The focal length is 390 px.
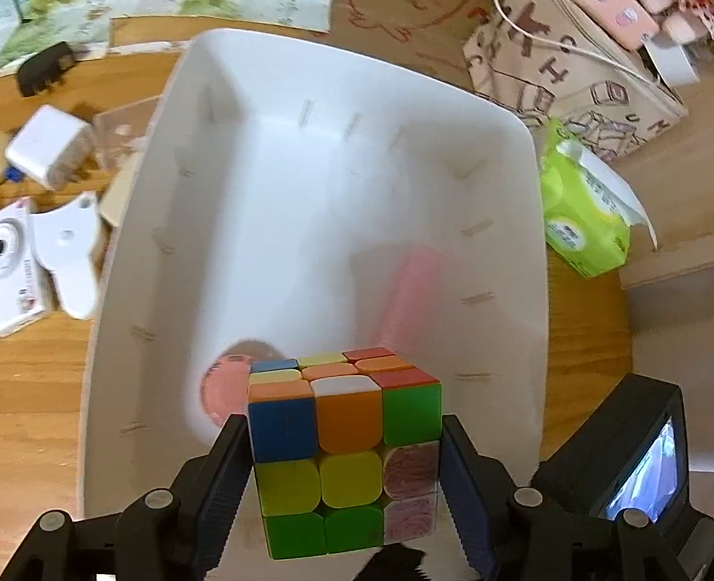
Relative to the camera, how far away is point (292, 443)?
0.095m

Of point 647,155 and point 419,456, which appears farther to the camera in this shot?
point 647,155

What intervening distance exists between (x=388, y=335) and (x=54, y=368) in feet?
0.776

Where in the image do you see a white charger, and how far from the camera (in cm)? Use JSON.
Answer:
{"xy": [49, 148], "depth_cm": 19.4}

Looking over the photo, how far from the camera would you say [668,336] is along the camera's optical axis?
32.6cm

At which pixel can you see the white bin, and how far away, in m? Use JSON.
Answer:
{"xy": [521, 295], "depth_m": 0.237}

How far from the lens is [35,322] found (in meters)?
0.196

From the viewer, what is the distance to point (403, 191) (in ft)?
0.991

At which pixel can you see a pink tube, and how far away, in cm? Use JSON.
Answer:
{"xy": [411, 295], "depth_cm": 28.2}

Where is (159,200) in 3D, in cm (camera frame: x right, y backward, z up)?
(-11.4, -19.9, 5.4)

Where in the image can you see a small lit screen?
(646, 464)

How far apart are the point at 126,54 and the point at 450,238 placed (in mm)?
338

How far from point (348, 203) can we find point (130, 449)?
22.7cm

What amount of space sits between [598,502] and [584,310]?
30.1 centimetres

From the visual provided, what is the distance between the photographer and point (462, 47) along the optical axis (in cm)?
37.8

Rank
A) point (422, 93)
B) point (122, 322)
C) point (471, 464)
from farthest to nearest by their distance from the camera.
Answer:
point (422, 93) > point (122, 322) > point (471, 464)

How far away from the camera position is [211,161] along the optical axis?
255mm

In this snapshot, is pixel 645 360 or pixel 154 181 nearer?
pixel 154 181

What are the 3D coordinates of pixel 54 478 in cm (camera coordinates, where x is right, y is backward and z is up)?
(-20.4, -17.6, -12.2)

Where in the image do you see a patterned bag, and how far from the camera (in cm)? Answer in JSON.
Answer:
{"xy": [571, 57], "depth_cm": 23.9}

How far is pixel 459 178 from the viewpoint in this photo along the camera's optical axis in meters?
0.321

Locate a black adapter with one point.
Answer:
(45, 67)

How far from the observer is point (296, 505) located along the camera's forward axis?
95 mm
